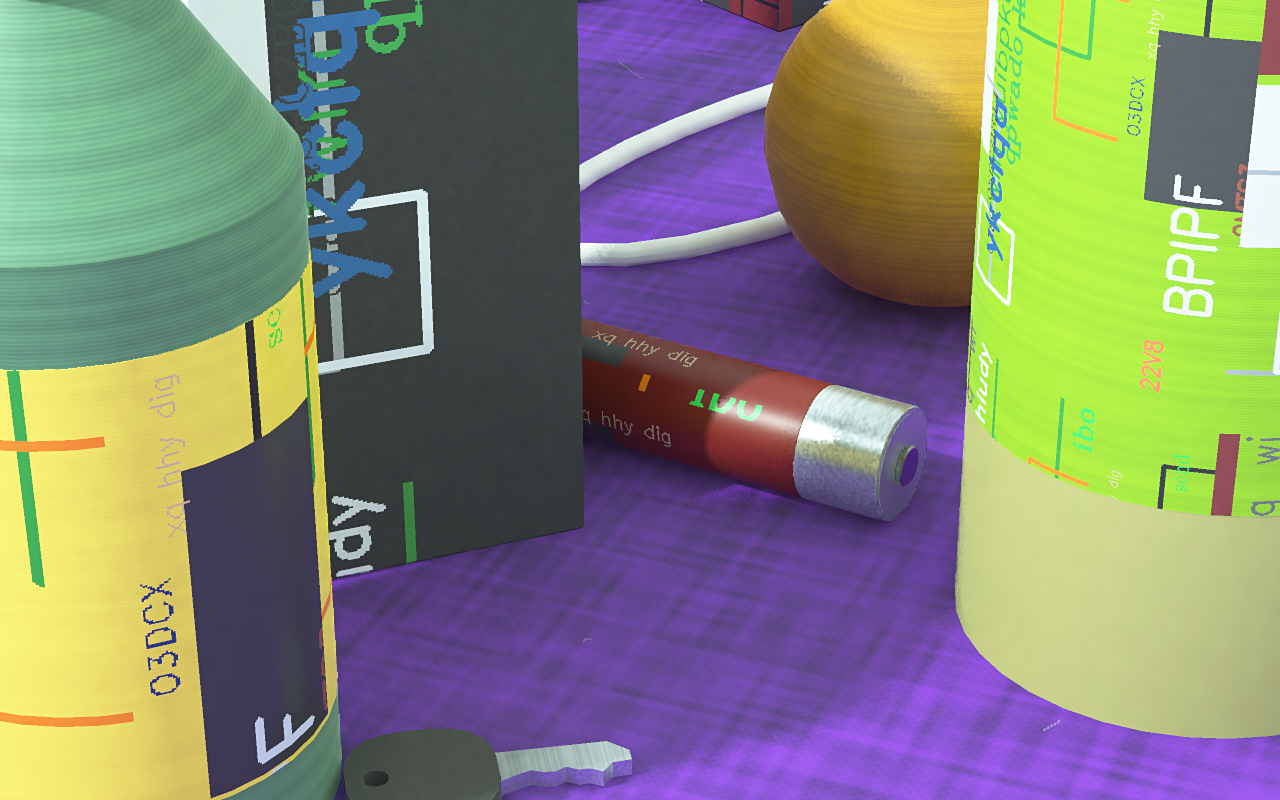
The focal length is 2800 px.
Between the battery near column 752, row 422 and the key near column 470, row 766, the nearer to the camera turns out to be the key.
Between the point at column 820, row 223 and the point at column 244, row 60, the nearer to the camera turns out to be the point at column 244, row 60.
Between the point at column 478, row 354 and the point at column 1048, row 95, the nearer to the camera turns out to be the point at column 1048, row 95.
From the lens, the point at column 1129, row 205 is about 39.9 cm away.
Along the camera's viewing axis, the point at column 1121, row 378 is 41.1 cm out.
